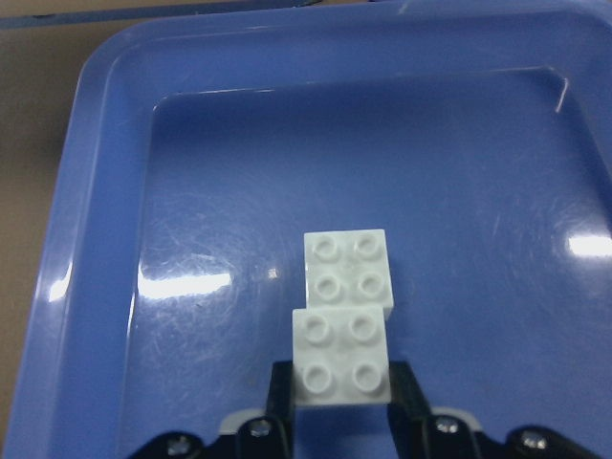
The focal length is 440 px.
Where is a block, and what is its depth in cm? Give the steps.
Pixel: (340, 359)
Endpoints: (338, 307), (343, 404)
Apparent size = √((343 - 338)² + (404 - 307)²) = 97 px
Real size ≈ 3.1 cm
Distance from the camera = focal length × real size / apparent size = 440 × 3.1 / 97 = 14.1 cm
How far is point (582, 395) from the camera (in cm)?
16.3
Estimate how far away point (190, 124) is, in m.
0.228
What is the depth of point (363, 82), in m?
0.236
